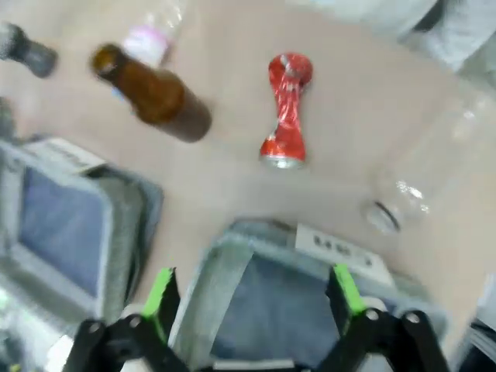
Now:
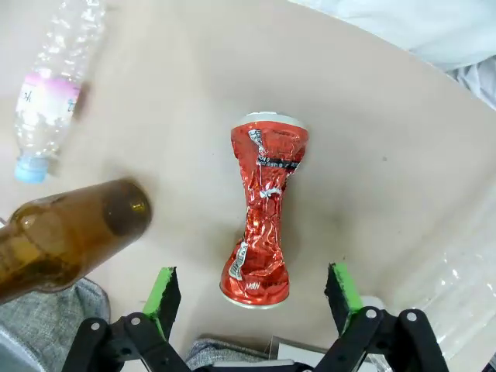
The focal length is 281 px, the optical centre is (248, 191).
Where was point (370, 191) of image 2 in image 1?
[354, 108]
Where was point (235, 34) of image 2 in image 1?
[269, 22]
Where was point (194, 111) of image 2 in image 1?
[244, 62]
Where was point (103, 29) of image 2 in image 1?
[183, 15]
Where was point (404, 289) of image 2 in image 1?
[388, 181]
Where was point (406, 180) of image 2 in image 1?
[377, 103]
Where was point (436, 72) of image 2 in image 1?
[392, 42]
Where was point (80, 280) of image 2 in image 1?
[145, 179]
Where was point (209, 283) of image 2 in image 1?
[248, 170]
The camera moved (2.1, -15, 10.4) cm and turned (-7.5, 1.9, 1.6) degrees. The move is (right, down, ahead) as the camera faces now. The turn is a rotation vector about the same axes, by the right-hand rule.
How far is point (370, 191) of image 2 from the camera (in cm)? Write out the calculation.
In image 1: (354, 108)
Lens distortion: too large to triangulate
Depth ≈ 21.0 cm
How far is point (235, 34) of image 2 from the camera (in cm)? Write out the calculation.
In image 1: (269, 22)
Lens distortion: too large to triangulate
Depth ≈ 20.1 cm
